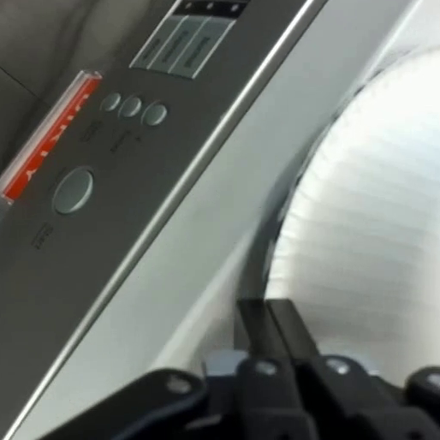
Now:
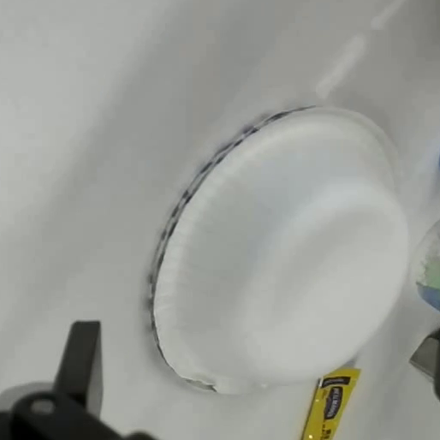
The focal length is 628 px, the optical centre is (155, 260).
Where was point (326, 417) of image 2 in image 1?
out of view
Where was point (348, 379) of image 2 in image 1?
out of view
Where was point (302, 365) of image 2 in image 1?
out of view
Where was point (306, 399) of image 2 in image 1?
out of view
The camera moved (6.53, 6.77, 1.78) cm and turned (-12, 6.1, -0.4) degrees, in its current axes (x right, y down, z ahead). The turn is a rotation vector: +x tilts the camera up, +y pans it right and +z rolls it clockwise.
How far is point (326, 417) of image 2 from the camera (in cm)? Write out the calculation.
Match in image 1: out of view, so can't triangulate
Estimated depth ≈ 43.6 cm
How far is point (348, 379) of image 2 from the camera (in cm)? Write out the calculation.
Match in image 1: out of view, so can't triangulate
Estimated depth ≈ 43.1 cm
